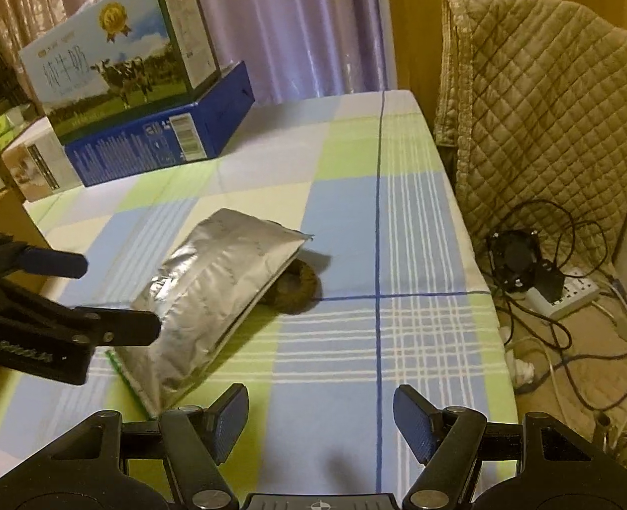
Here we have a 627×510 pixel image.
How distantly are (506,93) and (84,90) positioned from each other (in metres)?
0.65

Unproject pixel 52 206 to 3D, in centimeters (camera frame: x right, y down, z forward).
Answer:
(-47.7, -10.4, 56.1)

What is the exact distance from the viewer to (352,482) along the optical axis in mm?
194

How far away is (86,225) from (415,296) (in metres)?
0.46

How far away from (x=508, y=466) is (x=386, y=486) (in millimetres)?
75

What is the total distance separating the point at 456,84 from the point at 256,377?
554 millimetres

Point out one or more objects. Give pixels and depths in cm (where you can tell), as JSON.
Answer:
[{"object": "small white box", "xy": [34, 167], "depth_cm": 55.1}, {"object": "pouch", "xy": [211, 302], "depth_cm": 27.0}, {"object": "power strip", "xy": [565, 297], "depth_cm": 57.6}, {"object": "quilted chair", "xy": [545, 107], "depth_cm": 49.7}, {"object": "blue milk carton box", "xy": [131, 102], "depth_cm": 46.4}, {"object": "ring", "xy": [297, 284]}]

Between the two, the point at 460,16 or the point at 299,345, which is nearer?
the point at 299,345

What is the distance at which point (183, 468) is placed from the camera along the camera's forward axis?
0.200 ft

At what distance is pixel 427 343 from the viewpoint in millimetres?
255

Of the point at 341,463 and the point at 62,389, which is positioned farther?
the point at 62,389

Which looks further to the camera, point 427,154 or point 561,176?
point 561,176

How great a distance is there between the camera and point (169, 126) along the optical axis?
486mm

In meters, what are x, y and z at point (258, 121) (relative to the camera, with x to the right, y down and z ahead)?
(-0.092, -0.226, 0.595)

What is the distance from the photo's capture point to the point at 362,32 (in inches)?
47.21

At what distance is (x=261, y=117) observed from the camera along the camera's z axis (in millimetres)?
601

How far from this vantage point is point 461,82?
1.685 feet

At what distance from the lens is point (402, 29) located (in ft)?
1.72
